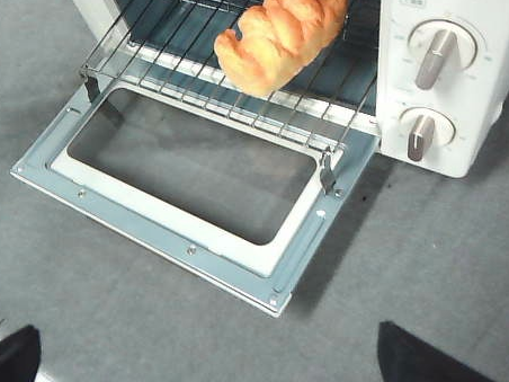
(1) Must the end effector translate rightward to align with the bread? Answer yes or no.
Solution: yes
(2) What left-right shift would put the TCP in line with the oven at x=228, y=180? Give it in meters. Round it.
Solution: right: 0.02
(3) How much more forward travel do the fingers need to be level with the oven? Give it in meters. Round it. Number only.
Solution: 0.34
